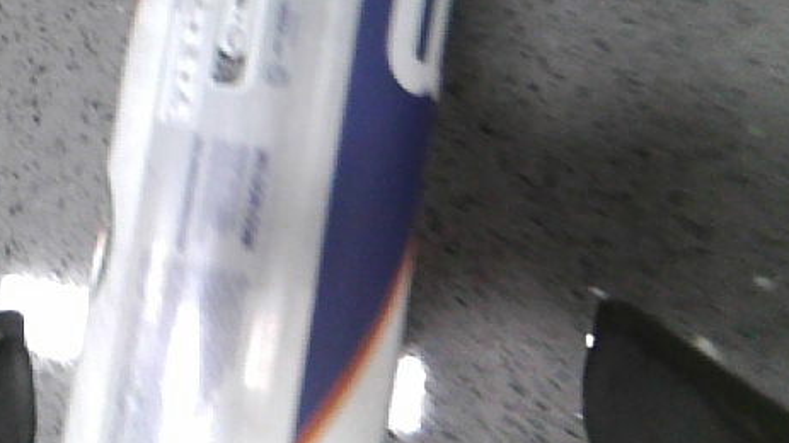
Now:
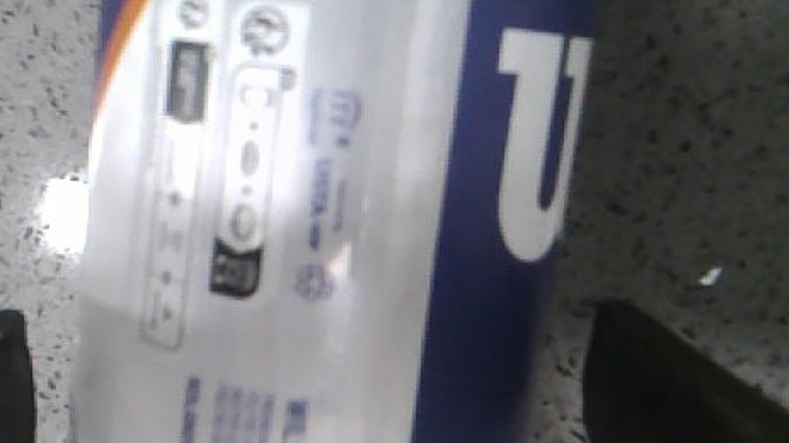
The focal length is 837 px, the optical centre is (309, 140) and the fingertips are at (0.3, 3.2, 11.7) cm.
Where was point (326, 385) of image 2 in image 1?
[281, 140]
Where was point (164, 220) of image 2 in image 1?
[186, 40]
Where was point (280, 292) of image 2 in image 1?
[255, 81]
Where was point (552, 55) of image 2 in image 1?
out of view
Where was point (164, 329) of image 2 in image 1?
[181, 108]
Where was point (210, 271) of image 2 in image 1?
[213, 68]
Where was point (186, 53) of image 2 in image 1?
out of view
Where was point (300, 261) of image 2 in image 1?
[269, 62]
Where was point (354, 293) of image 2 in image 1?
[301, 83]
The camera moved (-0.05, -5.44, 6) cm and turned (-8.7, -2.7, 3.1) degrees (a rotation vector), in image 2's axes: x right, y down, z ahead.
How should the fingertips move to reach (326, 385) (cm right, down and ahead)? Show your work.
Match in image 1: (281, 140)
Lens distortion: small
With the camera's turn undone = (281, 140) rotated by (8.7, 2.7, -3.1) degrees = (317, 12)
Shift in y = 12 - 385 = -373 px
Pixels from centre = 12 - 140 = -128 px
Depth = (focal length * move down - pixels from centre * move ahead) / shift = (837 * (-5.44) - (-128) * 6) / (-373) = (-4553.28 - (-768)) / (-373) = -3785.28 / (-373) = 10.1 cm
Right of the camera = (x - centre x) * depth / focal length = (326 - 309) * 10.1 / 837 = 0.2 cm
Down from the camera = (y - centre y) * depth / focal length = (385 - 140) * 10.1 / 837 = 3.0 cm
From the fingertips = (right, down, depth) - fingertips = (0.2, 3.0, 10.1) - (0.3, 3.2, 11.7) = (-0.1, -0.2, -1.6) cm
Would closing now pinch that exact spot? yes
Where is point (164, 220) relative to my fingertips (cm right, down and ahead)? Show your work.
Match in image 1: (186, 40)
Lens distortion: small
With the camera's turn undone = (186, 40) rotated by (8.7, 2.7, -3.1) degrees = (214, -85)
Shift in y = -85 - 220 = -305 px
Pixels from centre = -85 - 140 = -225 px
Depth = (focal length * move down - pixels from centre * move ahead) / shift = (837 * (-5.44) - (-225) * 6) / (-305) = (-4553.28 - (-1350)) / (-305) = -3203.28 / (-305) = 10.5 cm
Right of the camera = (x - centre x) * depth / focal length = (164 - 309) * 10.5 / 837 = -1.8 cm
Down from the camera = (y - centre y) * depth / focal length = (220 - 140) * 10.5 / 837 = 1.0 cm
From the fingertips = (right, down, depth) - fingertips = (-1.8, 1.0, 10.5) - (0.3, 3.2, 11.7) = (-2.1, -2.2, -1.2) cm
Would closing now pinch that exact spot? no
